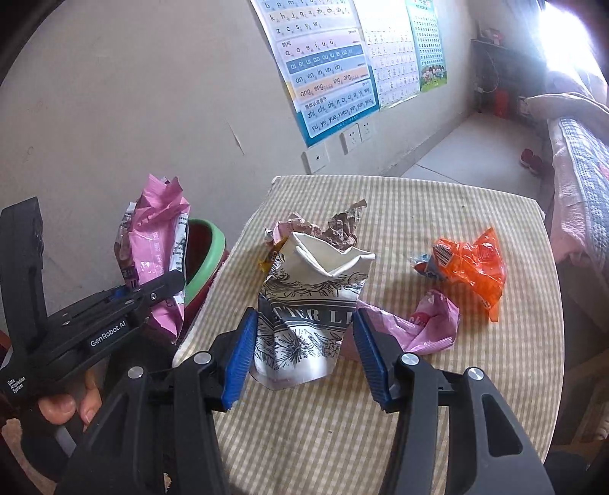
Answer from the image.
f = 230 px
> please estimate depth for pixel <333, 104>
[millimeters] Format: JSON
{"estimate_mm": 645}
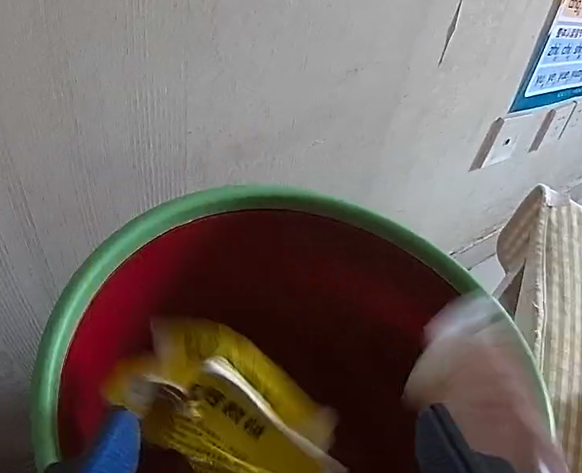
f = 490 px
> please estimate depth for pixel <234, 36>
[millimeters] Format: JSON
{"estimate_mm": 290}
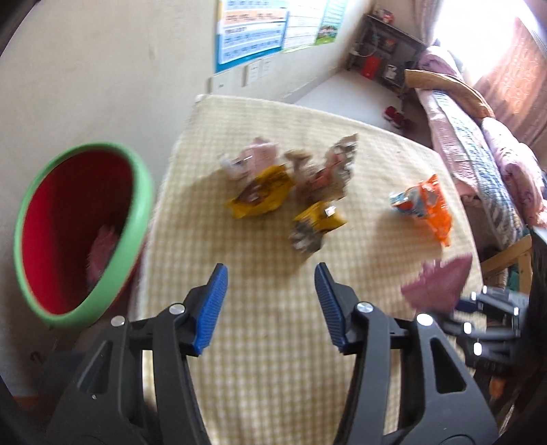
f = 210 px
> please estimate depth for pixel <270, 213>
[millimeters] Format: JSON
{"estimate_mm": 226}
